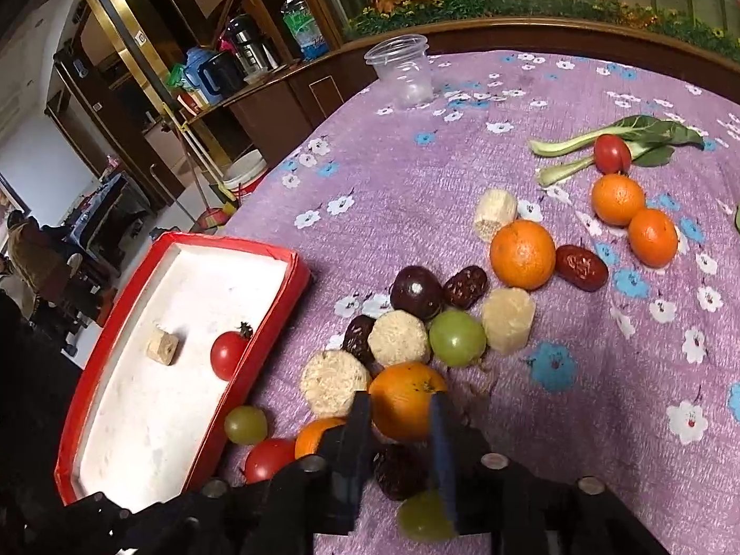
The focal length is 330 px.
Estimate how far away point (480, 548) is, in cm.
10.9
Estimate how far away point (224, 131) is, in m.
1.552
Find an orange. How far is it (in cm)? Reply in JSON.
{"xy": [521, 246], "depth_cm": 14.8}
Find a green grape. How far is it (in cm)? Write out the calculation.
Pixel: (456, 336)
Opposite edges: (433, 320), (479, 357)
Size in pixels = √((479 - 433)² + (357 - 320)²) = 59 px
Actual size ≈ 2.8 cm
Distance = focal length · actual size / size in pixels = 330 · 2.8 / 59 = 15.7 cm
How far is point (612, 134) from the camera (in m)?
0.178
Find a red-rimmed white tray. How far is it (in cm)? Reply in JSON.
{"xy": [142, 434], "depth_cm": 18.9}
